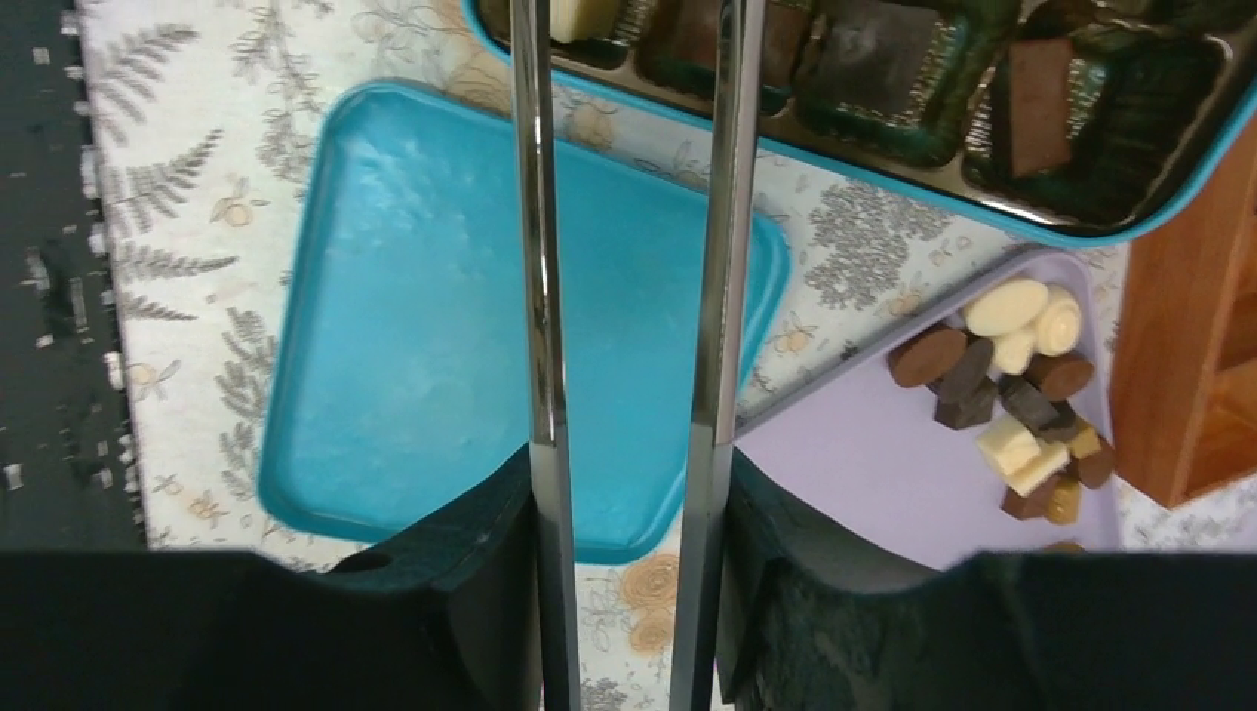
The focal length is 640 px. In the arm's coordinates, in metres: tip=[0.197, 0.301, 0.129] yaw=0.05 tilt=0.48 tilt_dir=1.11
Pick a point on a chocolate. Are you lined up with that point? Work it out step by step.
Chocolate: pixel (1062, 374)
Where the gripper would land: (558, 279)
Offset right in the image ≈ 0.254 m
Offset up in the image ≈ -0.070 m
Image right, in the arm's axes = (cos(yaw), sin(yaw)) = (cos(0.05), sin(0.05)) = (0.999, 0.050)
Image up, in the arm's axes = (-sin(yaw), cos(yaw)) = (-0.050, 0.999)
Move = offset right × image right + offset up × image up = 0.254 × (0.999, 0.050) + (-0.070) × (-0.050, 0.999) = (0.257, -0.057) m
Goal = tip + move = (0.197, 0.301) + (0.257, -0.057) = (0.454, 0.244) m
Length of the move = √(0.257² + (-0.057)²) = 0.263 m
Lined up (within 0.02 m)? 0.263 ≥ 0.02, so no
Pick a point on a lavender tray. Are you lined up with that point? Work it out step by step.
Lavender tray: pixel (848, 443)
Where the gripper would land: (558, 279)
Offset right in the image ≈ 0.146 m
Offset up in the image ≈ -0.104 m
Image right, in the arm's axes = (cos(yaw), sin(yaw)) = (cos(0.05), sin(0.05)) = (0.999, 0.050)
Image up, in the arm's axes = (-sin(yaw), cos(yaw)) = (-0.050, 0.999)
Move = offset right × image right + offset up × image up = 0.146 × (0.999, 0.050) + (-0.104) × (-0.050, 0.999) = (0.151, -0.097) m
Goal = tip + move = (0.197, 0.301) + (0.151, -0.097) = (0.348, 0.204) m
Length of the move = √(0.151² + (-0.097)²) = 0.179 m
Lined up (within 0.02 m)? 0.179 ≥ 0.02, so no
